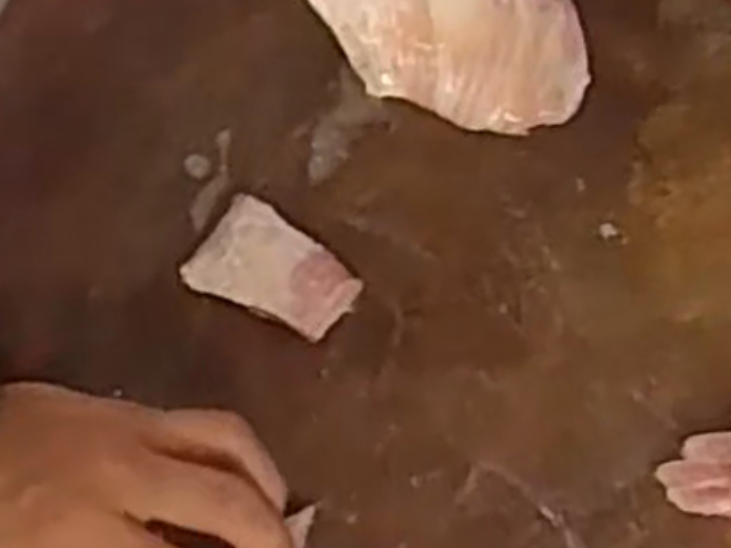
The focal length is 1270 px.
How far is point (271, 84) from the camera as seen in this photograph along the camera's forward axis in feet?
1.676

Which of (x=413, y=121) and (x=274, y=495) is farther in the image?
(x=413, y=121)

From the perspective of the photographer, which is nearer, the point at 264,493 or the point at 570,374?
the point at 264,493

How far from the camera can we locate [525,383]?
1.583 ft

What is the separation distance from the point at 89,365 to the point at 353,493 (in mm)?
111

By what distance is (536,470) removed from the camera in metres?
0.472

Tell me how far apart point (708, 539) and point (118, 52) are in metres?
0.299

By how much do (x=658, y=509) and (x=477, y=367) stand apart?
0.283ft

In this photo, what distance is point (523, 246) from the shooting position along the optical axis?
0.497m

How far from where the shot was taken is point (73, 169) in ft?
1.663

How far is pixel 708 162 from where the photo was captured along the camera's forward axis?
1.655ft

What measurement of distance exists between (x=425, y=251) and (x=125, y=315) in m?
0.118

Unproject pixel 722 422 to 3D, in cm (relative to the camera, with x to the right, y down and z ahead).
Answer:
(13.6, 5.7, 47.6)

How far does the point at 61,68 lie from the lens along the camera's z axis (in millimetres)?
518

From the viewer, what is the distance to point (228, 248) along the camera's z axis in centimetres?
48.7

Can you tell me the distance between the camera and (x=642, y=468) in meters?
0.472

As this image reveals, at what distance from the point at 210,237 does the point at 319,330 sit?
55mm

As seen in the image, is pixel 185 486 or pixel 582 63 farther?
pixel 582 63

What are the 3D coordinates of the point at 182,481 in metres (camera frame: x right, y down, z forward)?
(-0.059, 0.067, 0.416)

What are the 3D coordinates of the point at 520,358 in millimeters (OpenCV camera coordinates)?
(59, 32, 485)

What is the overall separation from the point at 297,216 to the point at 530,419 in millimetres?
120
